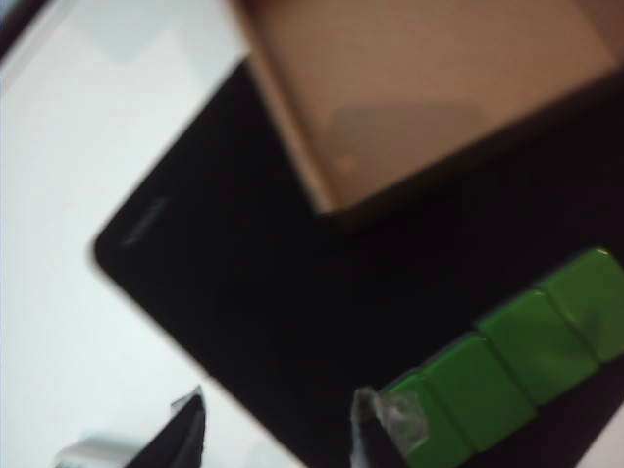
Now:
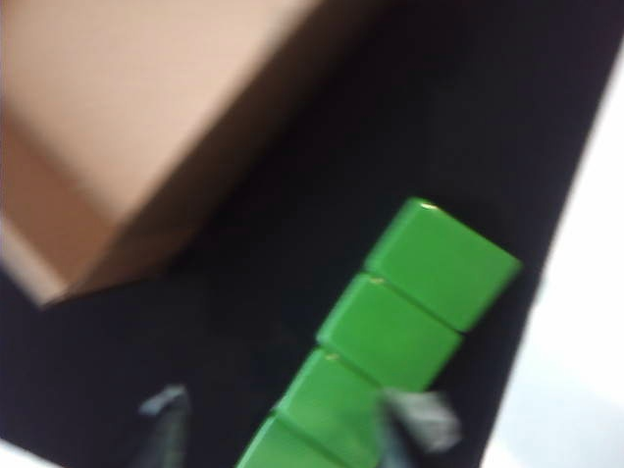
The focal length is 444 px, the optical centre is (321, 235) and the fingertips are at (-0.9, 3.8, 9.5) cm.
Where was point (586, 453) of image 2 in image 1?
out of view
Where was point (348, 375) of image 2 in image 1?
[492, 361]
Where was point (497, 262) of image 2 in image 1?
out of view
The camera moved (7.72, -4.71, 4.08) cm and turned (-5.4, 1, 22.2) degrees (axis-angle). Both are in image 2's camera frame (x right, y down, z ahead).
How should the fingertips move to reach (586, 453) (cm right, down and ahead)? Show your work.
Match in image 1: out of view, so can't triangulate
Depth by eye ≈ 17.5 cm
Right of the camera = (x − centre x) × depth / focal length = (586 − 321) × 17.5 / 444 = 10.4 cm
Down from the camera = (y − centre y) × depth / focal length = (453 − 235) × 17.5 / 444 = 8.6 cm
Offset = (right, down, depth) − fingertips = (10.4, 8.6, 17.5) − (-0.9, 3.8, 9.5) = (11.3, 4.8, 8.0) cm
Between the fingers? no
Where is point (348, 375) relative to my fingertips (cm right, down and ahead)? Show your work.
Match in image 1: (492, 361)
Lens distortion: small
With the camera's turn undone = (492, 361) rotated by (5.4, -1, -22.2) degrees = (507, 247)
Shift in x = 507 − 348 = 159 px
Pixels from centre = 507 − 321 = 186 px
Depth = (focal length × move right − pixels from centre × move ahead) / shift = (444 × 7.72 − 186 × 4.08) / 159 = (3427.68 − 758.88) / 159 = 2668.8 / 159 = 16.8 cm
Right of the camera = (x − centre x) × depth / focal length = (348 − 321) × 16.8 / 444 = 1.0 cm
Down from the camera = (y − centre y) × depth / focal length = (375 − 235) × 16.8 / 444 = 5.3 cm
Offset = (right, down, depth) − fingertips = (1.0, 5.3, 16.8) − (-0.9, 3.8, 9.5) = (1.9, 1.5, 7.3) cm
Between the fingers? no
